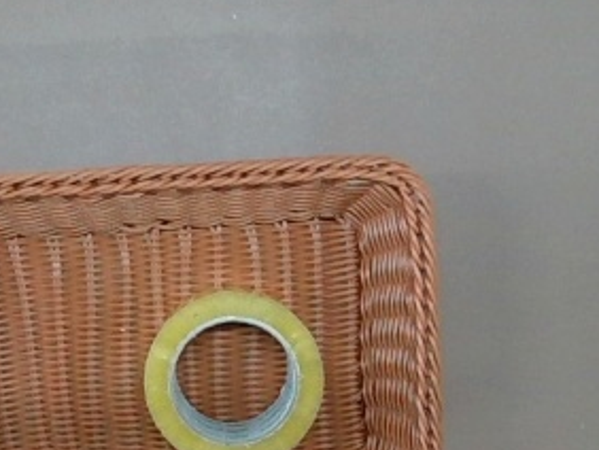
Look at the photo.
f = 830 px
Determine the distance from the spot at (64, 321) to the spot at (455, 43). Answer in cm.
around 31.7 cm
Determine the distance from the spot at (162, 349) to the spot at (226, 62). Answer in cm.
around 19.4 cm
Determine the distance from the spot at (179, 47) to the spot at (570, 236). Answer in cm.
around 29.2 cm
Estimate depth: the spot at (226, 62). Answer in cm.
around 55.2 cm
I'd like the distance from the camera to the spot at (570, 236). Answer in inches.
around 23.2 in
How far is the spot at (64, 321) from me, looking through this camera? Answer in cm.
around 53.1 cm
